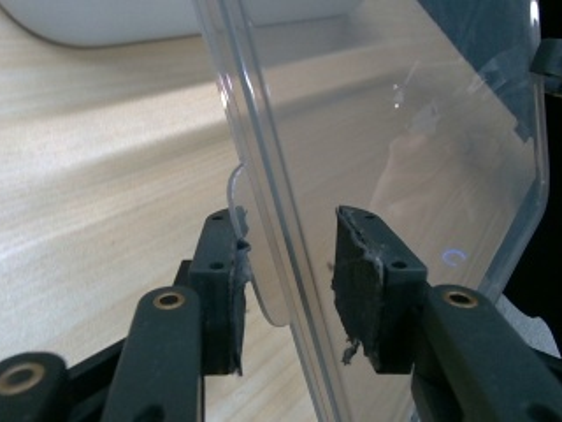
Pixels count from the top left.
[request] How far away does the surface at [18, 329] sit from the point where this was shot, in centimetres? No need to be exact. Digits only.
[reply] 11
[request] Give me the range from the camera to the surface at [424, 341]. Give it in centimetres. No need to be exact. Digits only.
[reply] 7
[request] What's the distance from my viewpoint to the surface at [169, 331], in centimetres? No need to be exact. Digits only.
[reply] 6
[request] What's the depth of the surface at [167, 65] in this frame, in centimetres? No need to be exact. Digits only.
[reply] 19
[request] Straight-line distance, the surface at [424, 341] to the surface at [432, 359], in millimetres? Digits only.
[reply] 4
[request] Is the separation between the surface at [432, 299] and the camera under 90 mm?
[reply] Yes
